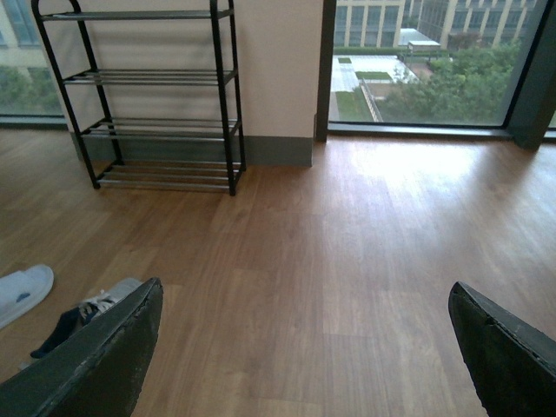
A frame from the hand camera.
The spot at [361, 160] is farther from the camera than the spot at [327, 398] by 79.8 centimetres.
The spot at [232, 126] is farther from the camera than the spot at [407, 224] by 23.2 centimetres.
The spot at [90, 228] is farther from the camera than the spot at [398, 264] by 14.9 centimetres.
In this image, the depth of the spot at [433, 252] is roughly 89.5 centimetres.
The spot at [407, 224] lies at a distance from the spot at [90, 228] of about 92.6 centimetres.
